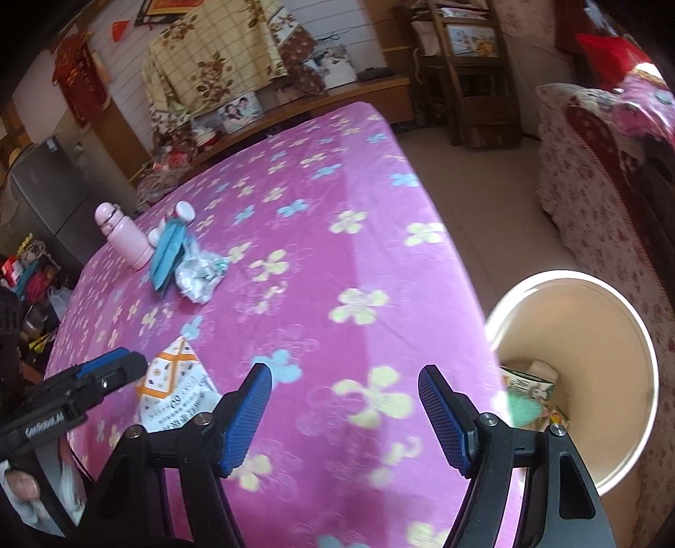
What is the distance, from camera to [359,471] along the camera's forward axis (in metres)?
0.130

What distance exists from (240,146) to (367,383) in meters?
1.576

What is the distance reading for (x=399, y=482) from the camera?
0.119 meters

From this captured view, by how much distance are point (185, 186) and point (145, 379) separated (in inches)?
28.72

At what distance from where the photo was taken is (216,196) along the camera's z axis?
470mm

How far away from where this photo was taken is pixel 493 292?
624mm

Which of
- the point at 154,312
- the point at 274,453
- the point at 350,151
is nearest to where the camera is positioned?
the point at 274,453

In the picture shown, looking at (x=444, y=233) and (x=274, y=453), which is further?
(x=444, y=233)

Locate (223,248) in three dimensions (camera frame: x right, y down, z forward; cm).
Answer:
(-16.0, -6.6, 32.1)

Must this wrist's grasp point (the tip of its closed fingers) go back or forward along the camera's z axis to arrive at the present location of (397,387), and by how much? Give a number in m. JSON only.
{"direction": "forward", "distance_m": 0.025}

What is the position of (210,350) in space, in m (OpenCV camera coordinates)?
(-0.126, 0.051, 0.223)

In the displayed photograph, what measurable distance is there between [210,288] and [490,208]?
0.922 m

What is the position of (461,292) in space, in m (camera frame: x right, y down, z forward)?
(0.088, -0.004, 0.178)

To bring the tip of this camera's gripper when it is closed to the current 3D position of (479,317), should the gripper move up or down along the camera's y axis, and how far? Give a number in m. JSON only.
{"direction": "up", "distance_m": 0.023}

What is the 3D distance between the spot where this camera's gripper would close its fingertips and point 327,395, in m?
0.047

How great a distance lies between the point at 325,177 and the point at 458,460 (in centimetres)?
36.0

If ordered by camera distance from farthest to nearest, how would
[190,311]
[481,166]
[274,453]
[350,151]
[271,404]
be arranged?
1. [481,166]
2. [350,151]
3. [190,311]
4. [271,404]
5. [274,453]

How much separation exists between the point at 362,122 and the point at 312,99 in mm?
986

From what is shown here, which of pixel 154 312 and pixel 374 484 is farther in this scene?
pixel 154 312

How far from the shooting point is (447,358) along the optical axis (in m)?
0.154

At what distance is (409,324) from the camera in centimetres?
17.6

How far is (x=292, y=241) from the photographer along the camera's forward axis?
0.275 meters

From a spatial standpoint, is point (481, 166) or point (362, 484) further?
point (481, 166)

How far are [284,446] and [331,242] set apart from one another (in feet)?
0.612

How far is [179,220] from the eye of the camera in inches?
11.98

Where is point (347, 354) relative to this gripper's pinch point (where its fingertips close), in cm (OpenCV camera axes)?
(0.3, 0.3, 4.9)

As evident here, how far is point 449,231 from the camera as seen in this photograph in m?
0.793
